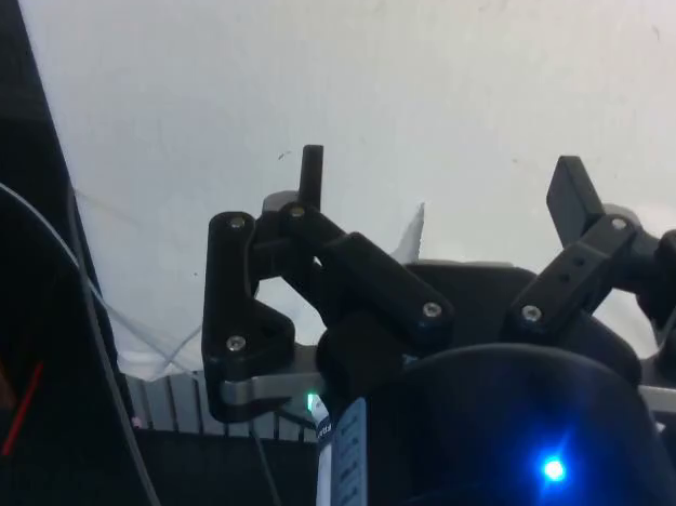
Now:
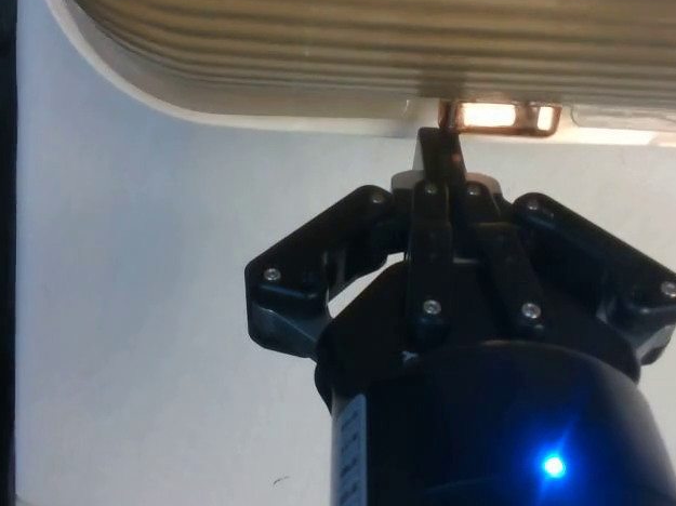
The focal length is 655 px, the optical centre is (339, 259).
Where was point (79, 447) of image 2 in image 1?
[109, 139]
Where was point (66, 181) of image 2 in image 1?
out of view
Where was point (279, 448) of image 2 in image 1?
[275, 124]
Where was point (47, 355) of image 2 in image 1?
[57, 53]
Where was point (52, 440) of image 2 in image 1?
[86, 135]
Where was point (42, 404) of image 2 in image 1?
[68, 101]
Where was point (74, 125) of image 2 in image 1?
out of view
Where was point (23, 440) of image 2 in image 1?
[63, 137]
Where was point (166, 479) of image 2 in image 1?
[187, 163]
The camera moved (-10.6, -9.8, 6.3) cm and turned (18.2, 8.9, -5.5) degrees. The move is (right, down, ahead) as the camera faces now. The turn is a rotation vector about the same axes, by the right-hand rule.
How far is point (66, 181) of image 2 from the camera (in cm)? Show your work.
Same point in image 1: out of view, so can't triangulate
Depth ≈ 45.3 cm
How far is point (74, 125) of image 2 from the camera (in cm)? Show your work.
Same point in image 1: out of view, so can't triangulate
Depth ≈ 43.6 cm
